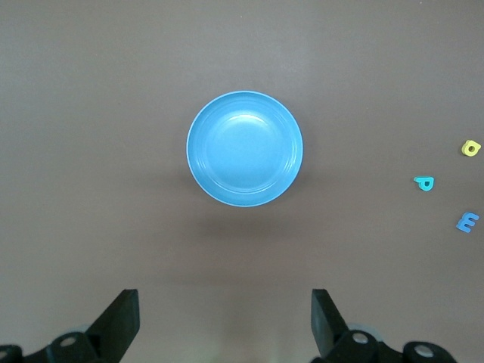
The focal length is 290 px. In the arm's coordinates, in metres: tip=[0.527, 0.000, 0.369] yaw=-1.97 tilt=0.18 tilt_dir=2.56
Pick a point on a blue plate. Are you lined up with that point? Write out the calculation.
Blue plate: pixel (244, 141)
Where the gripper would land: (245, 164)
Gap right in the picture ≈ 0.000 m
Gap up in the picture ≈ 0.040 m
Picture right, in the arm's axes = (cos(yaw), sin(yaw)) = (cos(-1.97), sin(-1.97)) = (-0.389, -0.921)
Picture up, in the arm's axes = (-sin(yaw), cos(yaw)) = (0.921, -0.389)
Move = gap right * picture right + gap up * picture up = 0.000 * (-0.389, -0.921) + 0.040 * (0.921, -0.389) = (0.037, -0.016) m
New position = tip + move = (0.527, 0.000) + (0.037, -0.016) = (0.564, -0.016) m
Distance to move = sqrt(0.037^2 + (-0.016)^2) = 0.040 m
Lined up (within 0.02 m)? 0.040 >= 0.02, so no
